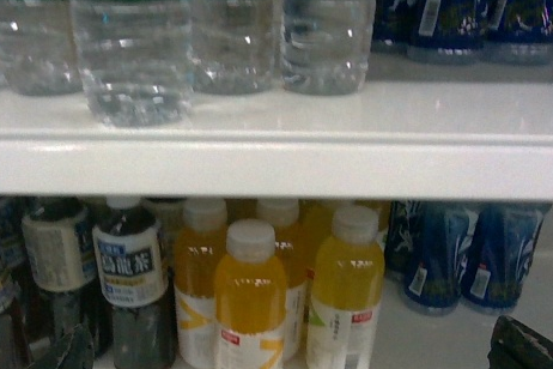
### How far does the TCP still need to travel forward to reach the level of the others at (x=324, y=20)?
0.263m

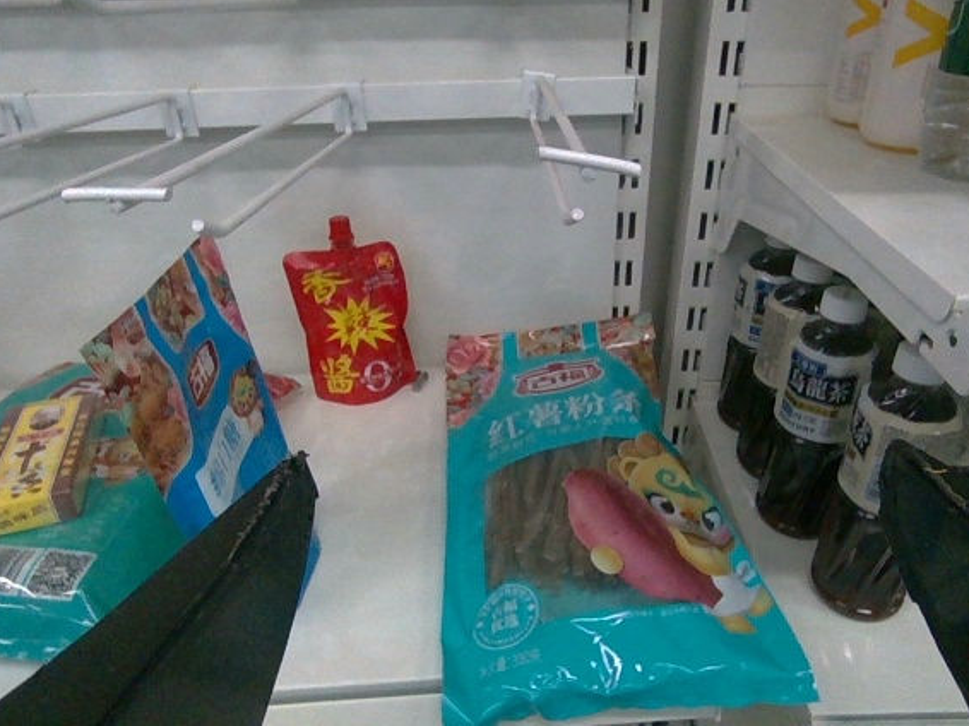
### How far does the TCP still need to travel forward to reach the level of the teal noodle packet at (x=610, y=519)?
0.246m

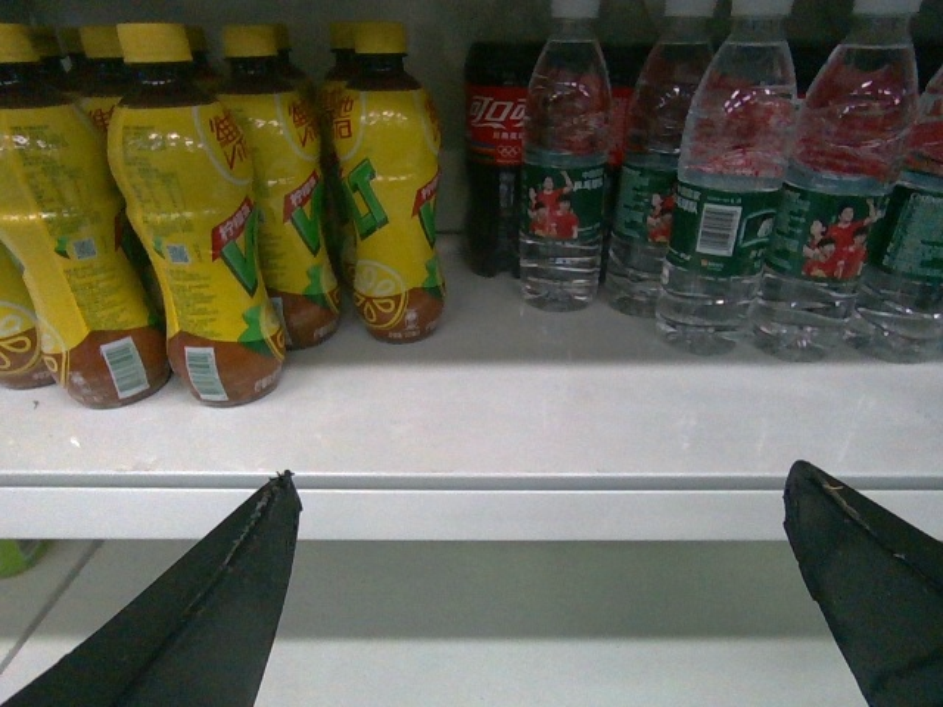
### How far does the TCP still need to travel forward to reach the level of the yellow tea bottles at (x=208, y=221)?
0.224m

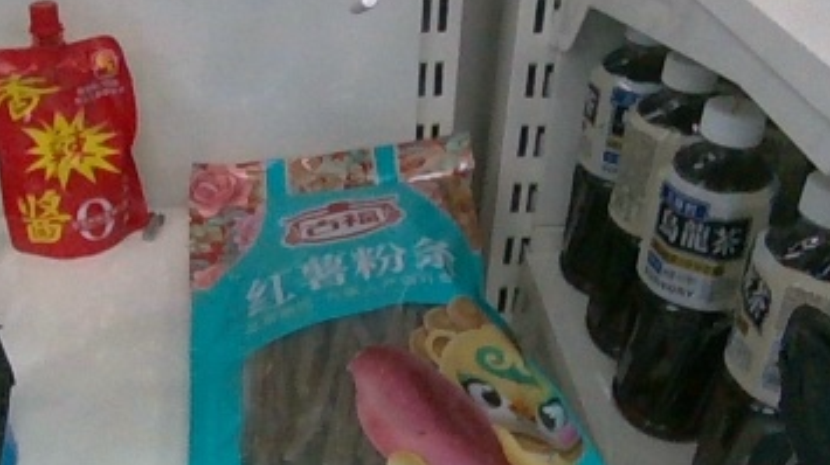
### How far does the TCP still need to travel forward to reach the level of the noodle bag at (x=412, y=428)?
0.237m

